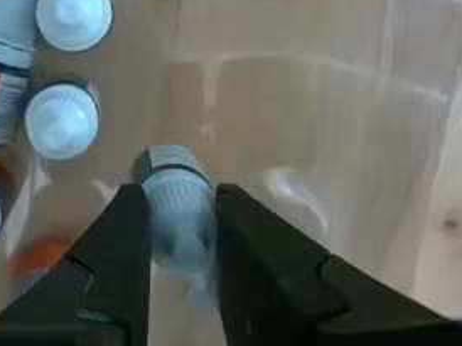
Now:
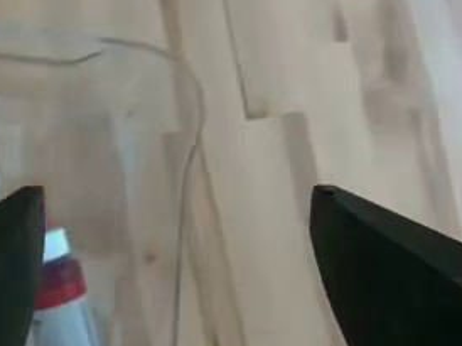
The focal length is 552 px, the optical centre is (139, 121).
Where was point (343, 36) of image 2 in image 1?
out of view
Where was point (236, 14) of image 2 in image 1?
out of view
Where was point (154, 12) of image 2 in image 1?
out of view
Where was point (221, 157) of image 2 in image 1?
out of view
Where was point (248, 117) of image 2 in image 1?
out of view
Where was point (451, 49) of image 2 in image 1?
out of view
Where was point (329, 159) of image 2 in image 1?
out of view
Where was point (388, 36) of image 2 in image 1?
out of view
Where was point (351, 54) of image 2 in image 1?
out of view
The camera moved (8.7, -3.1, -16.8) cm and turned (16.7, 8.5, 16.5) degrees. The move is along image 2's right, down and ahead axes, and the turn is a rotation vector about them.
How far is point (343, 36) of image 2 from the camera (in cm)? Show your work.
Same point in image 1: out of view, so can't triangulate
Estimated depth ≈ 38.6 cm
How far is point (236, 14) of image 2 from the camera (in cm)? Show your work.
Same point in image 1: out of view, so can't triangulate
Estimated depth ≈ 37.2 cm
